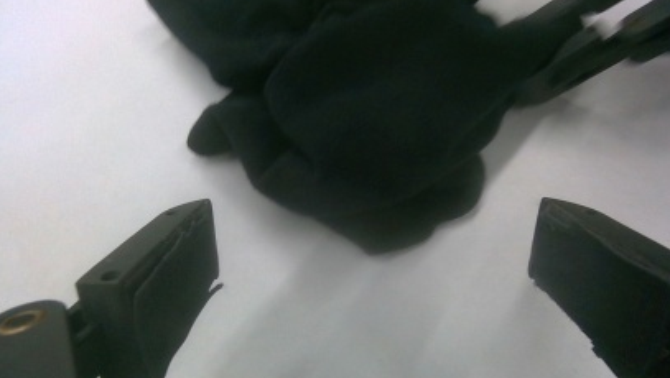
From the viewpoint of this photo, the black cloth at (x=374, y=119) is 0.135 m away.
The surface at (x=369, y=304) appears at a camera distance of 0.123 m.
Of the two, the surface at (x=567, y=79) and the surface at (x=283, y=324), the farther is the surface at (x=567, y=79).
In this image, the depth of the surface at (x=358, y=322) is roughly 0.120 m.
In terms of distance to the camera, between the surface at (x=328, y=295) and the surface at (x=219, y=13) the larger belongs to the surface at (x=219, y=13).
